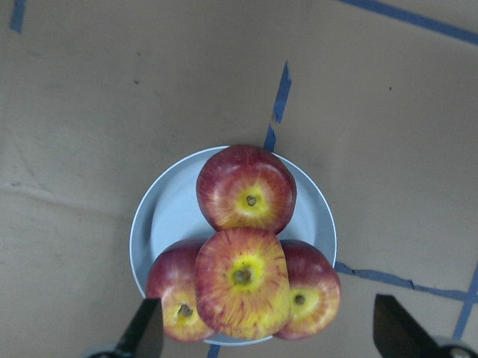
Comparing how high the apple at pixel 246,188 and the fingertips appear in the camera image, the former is higher.
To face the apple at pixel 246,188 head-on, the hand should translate 0.8 centimetres left and 4.3 centimetres up.
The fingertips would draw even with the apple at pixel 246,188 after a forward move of 9.1 centimetres.
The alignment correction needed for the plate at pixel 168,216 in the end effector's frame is 7.8 centimetres left and 0.9 centimetres up.
